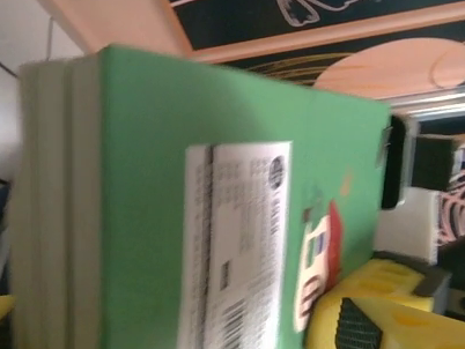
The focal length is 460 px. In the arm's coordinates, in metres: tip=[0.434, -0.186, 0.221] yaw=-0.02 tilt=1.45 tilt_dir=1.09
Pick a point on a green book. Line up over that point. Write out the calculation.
Green book: pixel (194, 198)
Spot straight below the gripper: (187, 318)
Gap right in the picture: about -0.032 m
Gap up in the picture: about 0.008 m
Picture right, in the arm's axes = (cos(yaw), sin(yaw)) = (cos(-0.02), sin(-0.02)) = (1.000, -0.020)
Picture up, in the arm's axes = (-sin(yaw), cos(yaw)) = (0.020, 1.000)
Move = gap right * picture right + gap up * picture up = -0.032 * (1.000, -0.020) + 0.008 * (0.020, 1.000) = (-0.032, 0.009) m
Goal = tip + move = (0.434, -0.186) + (-0.032, 0.009) = (0.402, -0.177) m
Length of the move = sqrt((-0.032)^2 + 0.009^2) = 0.033 m
Lined up before the move (within 0.02 m)? 0.033 >= 0.02, so no
